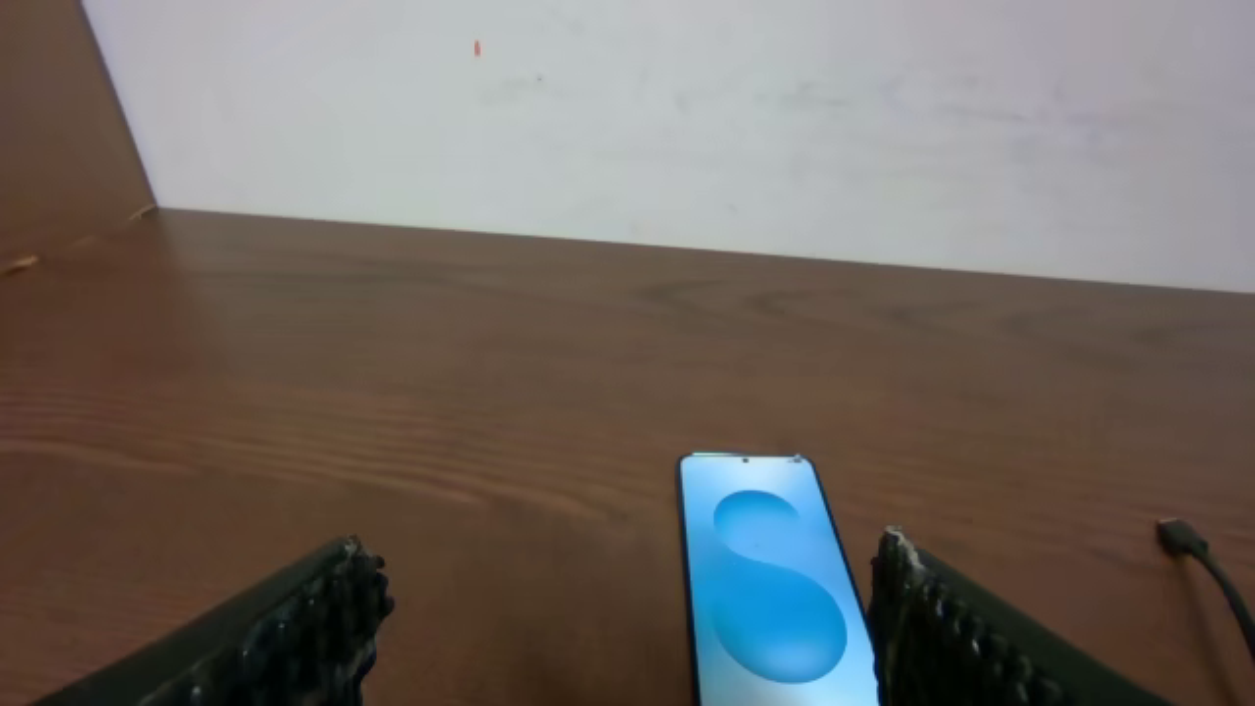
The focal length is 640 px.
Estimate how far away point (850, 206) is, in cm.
57.1
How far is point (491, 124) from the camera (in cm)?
56.5
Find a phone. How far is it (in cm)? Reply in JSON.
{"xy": [777, 628], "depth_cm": 26.2}
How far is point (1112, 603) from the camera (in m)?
0.286
